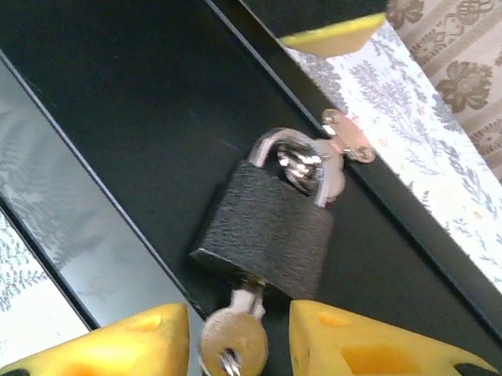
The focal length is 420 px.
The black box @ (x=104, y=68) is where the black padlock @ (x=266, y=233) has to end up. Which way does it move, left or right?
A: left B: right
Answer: A: left
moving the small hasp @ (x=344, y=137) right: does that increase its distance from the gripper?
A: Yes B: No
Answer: A: Yes
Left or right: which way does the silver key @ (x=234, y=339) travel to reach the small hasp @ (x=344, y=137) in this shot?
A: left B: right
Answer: B: right
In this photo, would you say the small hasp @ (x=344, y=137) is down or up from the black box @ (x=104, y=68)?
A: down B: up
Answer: A: down
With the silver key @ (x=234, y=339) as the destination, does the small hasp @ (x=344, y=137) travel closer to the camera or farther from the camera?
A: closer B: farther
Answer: A: closer
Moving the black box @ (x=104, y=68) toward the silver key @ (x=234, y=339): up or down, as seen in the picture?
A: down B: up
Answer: A: down
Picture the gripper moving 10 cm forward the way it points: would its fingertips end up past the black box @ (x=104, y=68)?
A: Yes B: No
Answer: A: Yes
